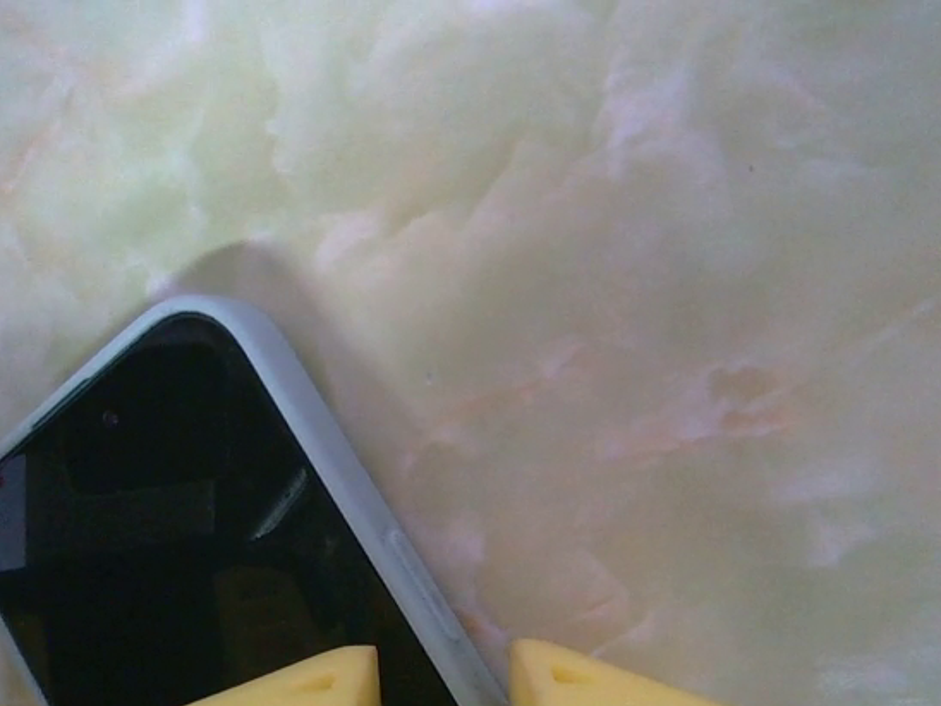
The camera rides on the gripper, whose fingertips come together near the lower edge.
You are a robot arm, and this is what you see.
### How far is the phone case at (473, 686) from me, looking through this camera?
Roughly 3.8 inches.

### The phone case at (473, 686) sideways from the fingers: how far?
Right: 0.2 inches.

